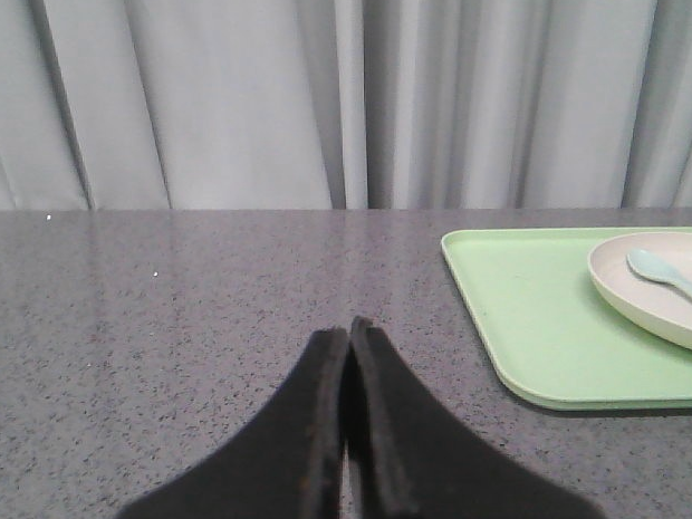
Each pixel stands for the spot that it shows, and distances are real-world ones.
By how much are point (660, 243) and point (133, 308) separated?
46.6 centimetres

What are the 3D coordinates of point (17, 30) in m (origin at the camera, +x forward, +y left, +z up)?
(0.568, 0.344, 0.239)

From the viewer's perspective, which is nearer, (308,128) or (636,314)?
(636,314)

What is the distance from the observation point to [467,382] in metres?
0.35

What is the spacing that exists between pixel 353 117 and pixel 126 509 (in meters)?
0.59

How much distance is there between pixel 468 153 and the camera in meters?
0.66

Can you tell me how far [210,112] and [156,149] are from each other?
80 millimetres

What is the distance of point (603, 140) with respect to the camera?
635 mm

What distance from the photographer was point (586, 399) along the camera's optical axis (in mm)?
318

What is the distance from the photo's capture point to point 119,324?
1.396ft

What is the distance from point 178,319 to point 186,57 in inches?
12.47

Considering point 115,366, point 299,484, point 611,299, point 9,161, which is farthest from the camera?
point 9,161

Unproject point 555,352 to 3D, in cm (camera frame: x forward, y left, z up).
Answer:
(38.1, -14.4, -6.3)

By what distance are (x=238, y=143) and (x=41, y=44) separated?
0.754 feet

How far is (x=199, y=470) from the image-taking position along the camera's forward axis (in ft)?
0.22

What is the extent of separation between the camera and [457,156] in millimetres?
669

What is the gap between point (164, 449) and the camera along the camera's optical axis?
0.30 metres

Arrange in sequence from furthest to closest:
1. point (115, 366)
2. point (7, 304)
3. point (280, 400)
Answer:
point (7, 304) → point (115, 366) → point (280, 400)

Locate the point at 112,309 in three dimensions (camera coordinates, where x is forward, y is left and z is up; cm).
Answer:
(44.7, 18.9, -4.0)

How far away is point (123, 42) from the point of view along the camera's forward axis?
578 mm

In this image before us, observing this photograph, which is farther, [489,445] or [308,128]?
[308,128]

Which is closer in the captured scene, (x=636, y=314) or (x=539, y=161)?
(x=636, y=314)

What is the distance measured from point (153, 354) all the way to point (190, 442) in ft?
0.33
